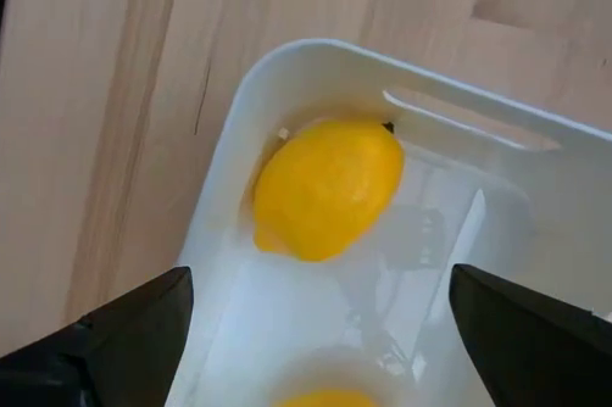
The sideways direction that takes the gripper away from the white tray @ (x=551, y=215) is left.
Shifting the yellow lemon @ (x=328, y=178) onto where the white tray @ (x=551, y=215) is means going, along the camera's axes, 10.9 cm to the right, 1.3 cm down and 3.9 cm forward.
